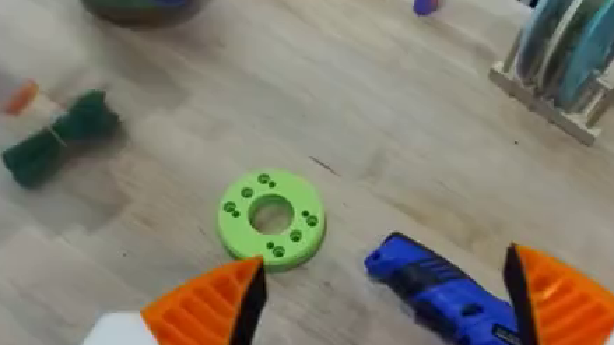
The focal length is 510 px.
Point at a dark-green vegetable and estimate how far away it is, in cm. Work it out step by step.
Location: (60, 136)
Edge pixels: (11, 172), (108, 106)
Apparent size = sqrt((108 - 11)^2 + (172 - 106)^2) = 117 px
Physical size: about 9.4 cm
Depth = focal length * physical size / apparent size = 510 * 9.4 / 117 = 41.0 cm
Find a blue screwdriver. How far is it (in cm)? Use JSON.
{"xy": [441, 296], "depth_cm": 36.7}
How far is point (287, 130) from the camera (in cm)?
48.7
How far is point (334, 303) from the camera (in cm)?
42.2
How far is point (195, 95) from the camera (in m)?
0.49
